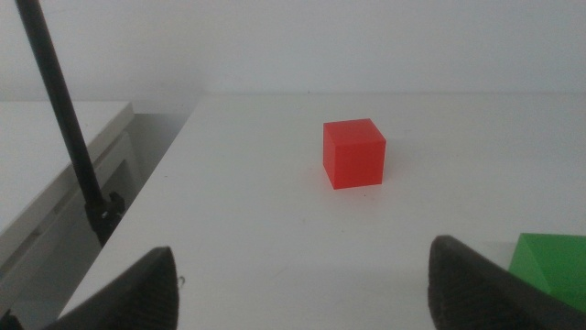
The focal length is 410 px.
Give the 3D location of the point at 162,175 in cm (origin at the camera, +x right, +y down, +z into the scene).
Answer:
(-14.3, 1.2, 45.8)

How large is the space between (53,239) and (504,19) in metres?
0.621

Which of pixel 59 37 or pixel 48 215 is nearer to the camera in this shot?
pixel 48 215

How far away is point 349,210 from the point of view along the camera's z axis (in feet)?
1.288

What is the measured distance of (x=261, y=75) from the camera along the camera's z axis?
629 millimetres

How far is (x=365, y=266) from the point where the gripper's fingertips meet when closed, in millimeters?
223

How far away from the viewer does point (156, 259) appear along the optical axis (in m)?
0.105

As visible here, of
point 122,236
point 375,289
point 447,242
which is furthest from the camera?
point 122,236

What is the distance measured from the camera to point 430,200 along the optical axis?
1.317ft

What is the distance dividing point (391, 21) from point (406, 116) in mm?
134

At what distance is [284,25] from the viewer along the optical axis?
0.591 meters

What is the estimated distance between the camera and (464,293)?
9.7cm

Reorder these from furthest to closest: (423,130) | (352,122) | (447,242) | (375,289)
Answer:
(423,130) → (352,122) → (375,289) → (447,242)

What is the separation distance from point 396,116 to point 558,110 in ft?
0.734

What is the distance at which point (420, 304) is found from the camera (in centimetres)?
29.5

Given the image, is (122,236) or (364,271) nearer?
(364,271)

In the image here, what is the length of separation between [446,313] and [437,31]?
21.53 inches

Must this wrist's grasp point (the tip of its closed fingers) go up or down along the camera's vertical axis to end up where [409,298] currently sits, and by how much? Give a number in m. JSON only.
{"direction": "down", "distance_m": 0.065}

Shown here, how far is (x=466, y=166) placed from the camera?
1.483ft

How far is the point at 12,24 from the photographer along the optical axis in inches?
24.07

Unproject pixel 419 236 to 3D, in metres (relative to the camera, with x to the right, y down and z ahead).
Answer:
(0.109, 0.062, 0.357)

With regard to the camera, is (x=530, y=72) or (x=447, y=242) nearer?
(x=447, y=242)

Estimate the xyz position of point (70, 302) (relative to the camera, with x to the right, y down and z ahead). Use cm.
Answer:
(-16.5, 10.2, 31.1)

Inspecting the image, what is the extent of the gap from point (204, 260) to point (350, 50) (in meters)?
0.388

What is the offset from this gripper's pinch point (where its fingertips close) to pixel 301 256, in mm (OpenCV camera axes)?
(3, 44, 223)

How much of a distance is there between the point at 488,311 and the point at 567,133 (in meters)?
0.527

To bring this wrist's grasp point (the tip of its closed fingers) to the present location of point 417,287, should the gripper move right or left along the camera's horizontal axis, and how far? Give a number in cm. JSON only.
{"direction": "right", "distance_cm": 8.9}
